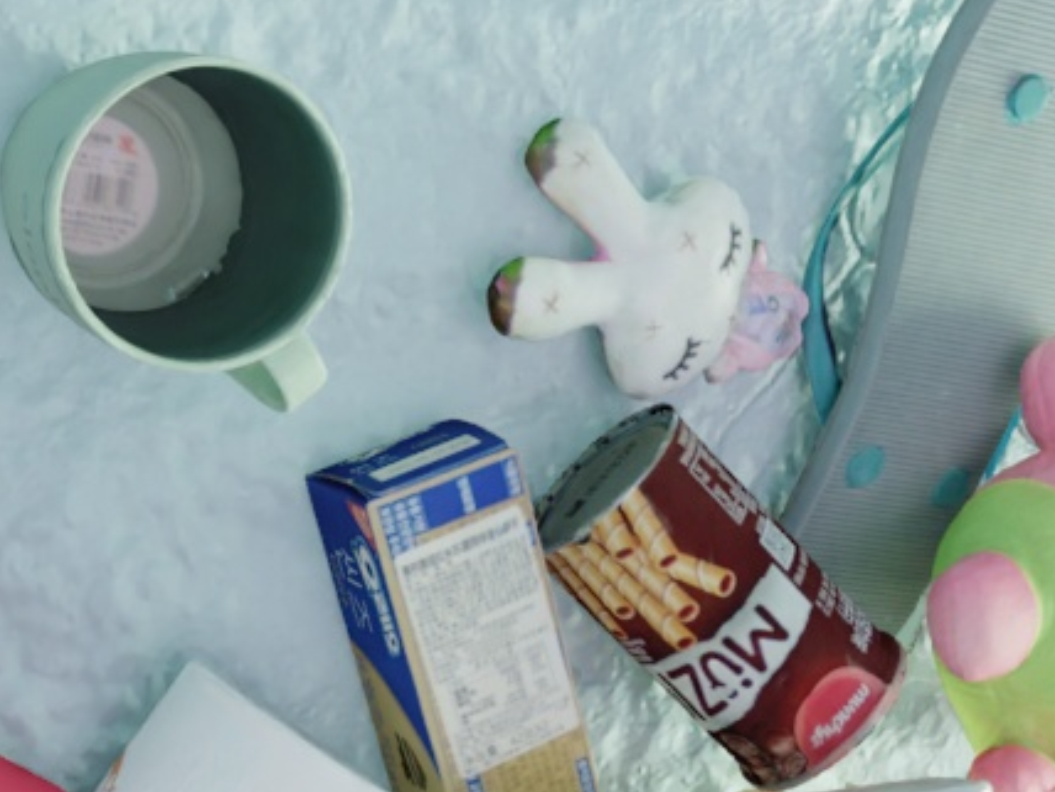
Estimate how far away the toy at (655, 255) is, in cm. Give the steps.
Endpoints: (529, 176), (806, 294)
Actual size ≈ 10.0 cm
Size in pixels = √((806 - 529)² + (294 - 176)²) = 301 px
Focal length ≈ 2260 px
Distance from the camera = focal length · actual size / size in pixels = 2260 · 10.0 / 301 = 75.1 cm
